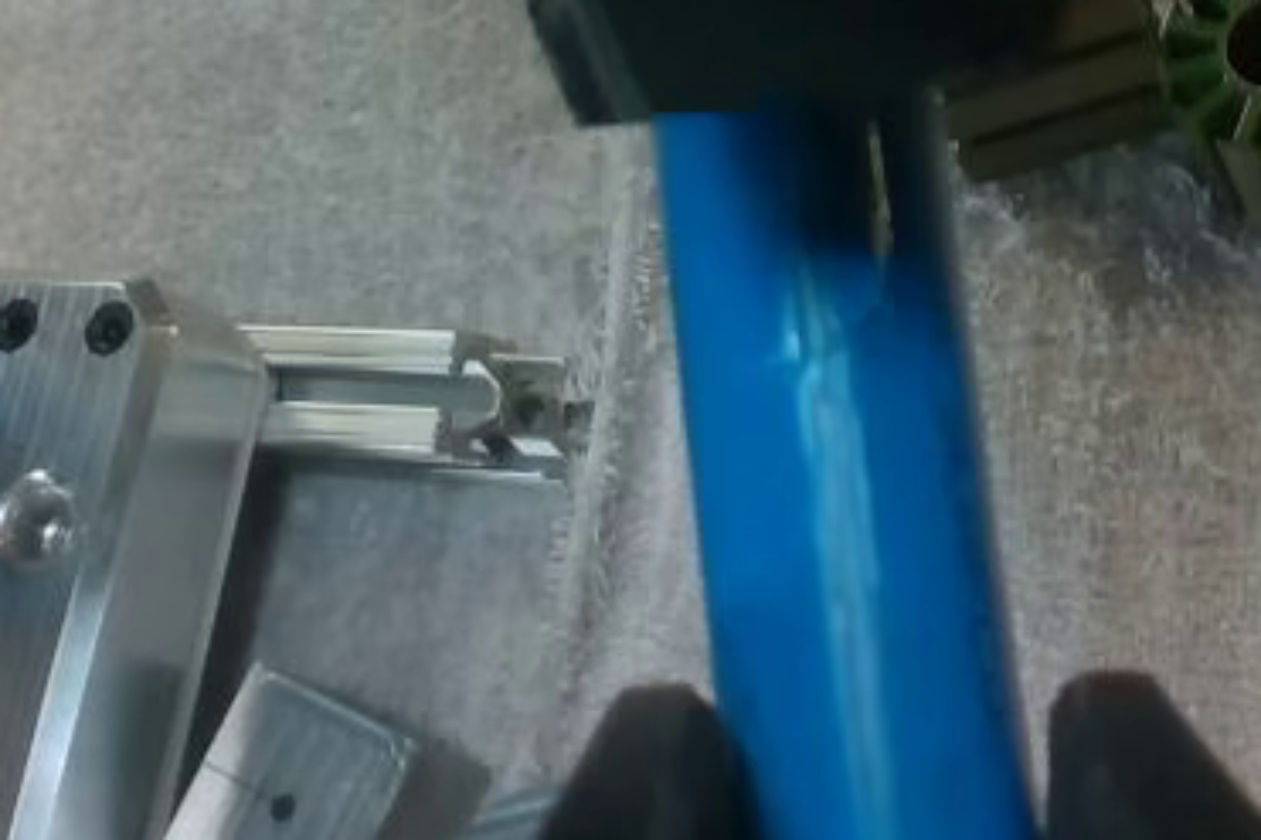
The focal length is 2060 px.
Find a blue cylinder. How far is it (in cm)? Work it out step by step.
Pixel: (831, 406)
Opposite edges: (702, 541), (985, 501)
Apparent size = sqrt((985 - 702)^2 + (541 - 501)^2) = 286 px
True size ≈ 1.4 cm
Distance from the camera = focal length * true size / apparent size = 2060 * 1.4 / 286 = 10.1 cm
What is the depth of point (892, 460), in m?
0.101
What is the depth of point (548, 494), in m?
0.406
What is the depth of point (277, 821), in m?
0.368
